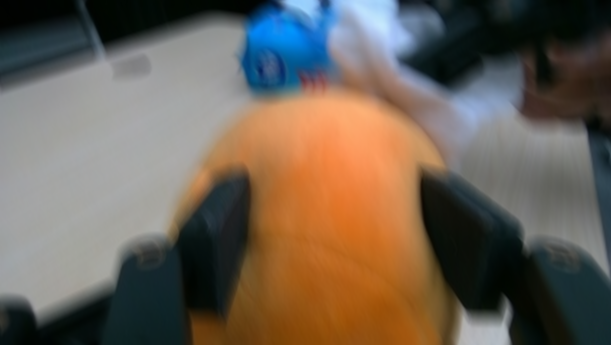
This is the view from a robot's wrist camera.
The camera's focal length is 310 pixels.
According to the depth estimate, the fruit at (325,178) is 8.3 centimeters from the camera.
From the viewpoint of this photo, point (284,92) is 33.7 centimeters away.
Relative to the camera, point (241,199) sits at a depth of 8.4 centimeters.
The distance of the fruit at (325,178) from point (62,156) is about 28.4 centimeters.
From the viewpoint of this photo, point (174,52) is 46.3 centimeters away.
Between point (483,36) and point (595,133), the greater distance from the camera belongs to point (595,133).
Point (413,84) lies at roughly 11.7 centimeters from the camera.
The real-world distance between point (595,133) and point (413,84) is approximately 173.5 centimeters.
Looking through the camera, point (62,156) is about 26.8 centimeters away.
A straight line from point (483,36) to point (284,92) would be 23.8 centimeters long.
